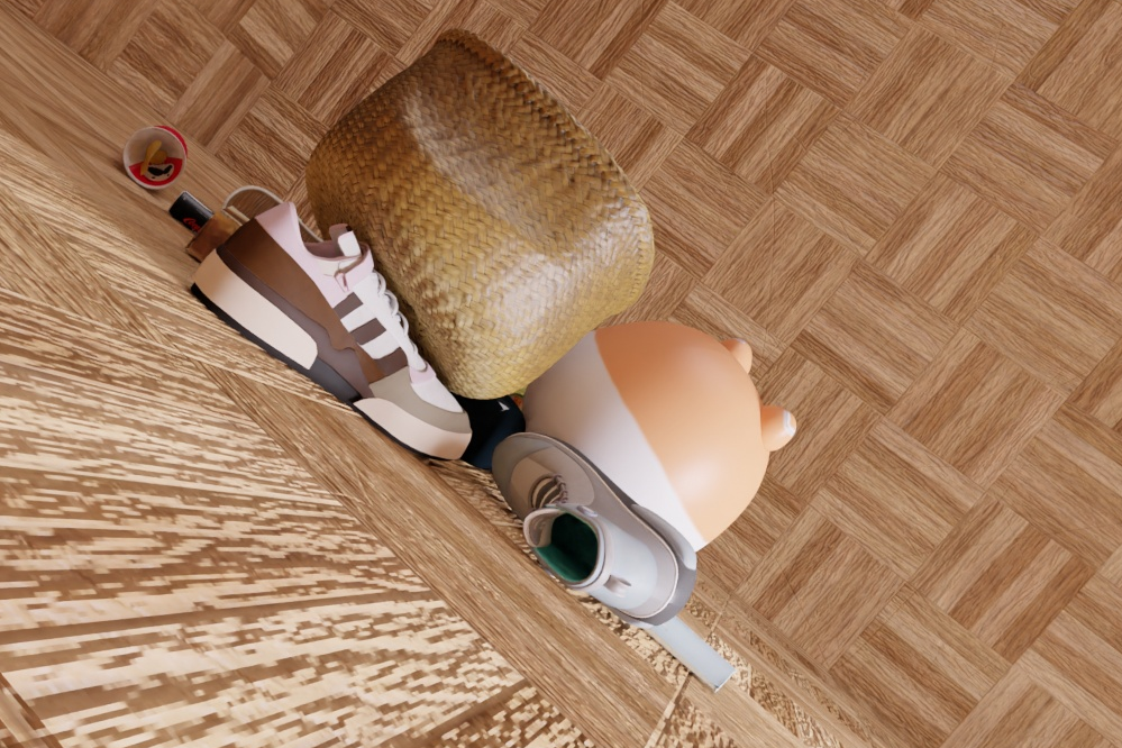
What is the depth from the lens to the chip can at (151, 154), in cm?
127.3
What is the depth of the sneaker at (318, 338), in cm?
87.7
